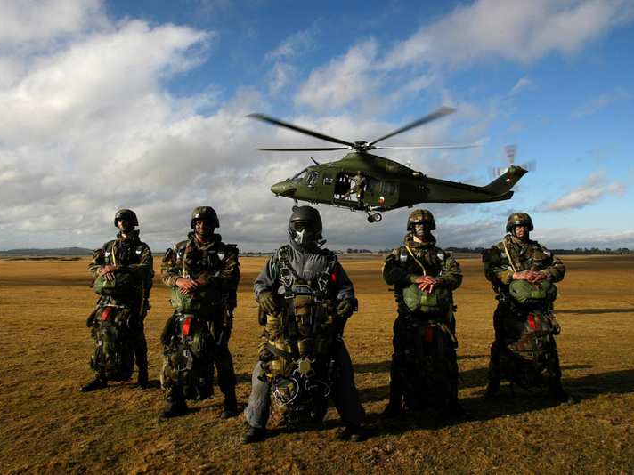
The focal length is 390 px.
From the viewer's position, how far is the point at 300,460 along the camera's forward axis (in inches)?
160

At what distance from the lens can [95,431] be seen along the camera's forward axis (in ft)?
15.7

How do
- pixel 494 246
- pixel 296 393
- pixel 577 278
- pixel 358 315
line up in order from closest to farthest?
1. pixel 296 393
2. pixel 494 246
3. pixel 358 315
4. pixel 577 278

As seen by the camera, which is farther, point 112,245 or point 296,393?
point 112,245

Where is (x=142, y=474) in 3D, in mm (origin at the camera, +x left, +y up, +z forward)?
(1705, -2318, 3823)

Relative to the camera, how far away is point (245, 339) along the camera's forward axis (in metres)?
10.3

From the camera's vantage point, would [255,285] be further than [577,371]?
No

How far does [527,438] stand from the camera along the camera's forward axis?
14.6 ft

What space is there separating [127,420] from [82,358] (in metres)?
3.89

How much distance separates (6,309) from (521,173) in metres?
23.6

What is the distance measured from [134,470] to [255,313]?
36.7ft

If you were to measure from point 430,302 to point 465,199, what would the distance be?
15729mm

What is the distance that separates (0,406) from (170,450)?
9.99 feet

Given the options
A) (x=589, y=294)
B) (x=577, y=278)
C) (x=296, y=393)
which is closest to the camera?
(x=296, y=393)

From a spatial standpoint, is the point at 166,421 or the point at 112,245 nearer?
the point at 166,421

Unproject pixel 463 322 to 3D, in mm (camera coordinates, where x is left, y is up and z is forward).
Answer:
(-5159, -2995, 13425)

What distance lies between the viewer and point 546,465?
3.89 meters

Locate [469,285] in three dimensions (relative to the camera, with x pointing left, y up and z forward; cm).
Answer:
(-1186, -370, 2959)

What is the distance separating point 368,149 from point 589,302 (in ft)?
45.2

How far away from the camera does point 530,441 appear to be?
4.36 m

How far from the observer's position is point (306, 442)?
4.45 metres

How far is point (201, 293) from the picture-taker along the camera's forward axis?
5.23m

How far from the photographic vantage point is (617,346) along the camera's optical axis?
29.8ft
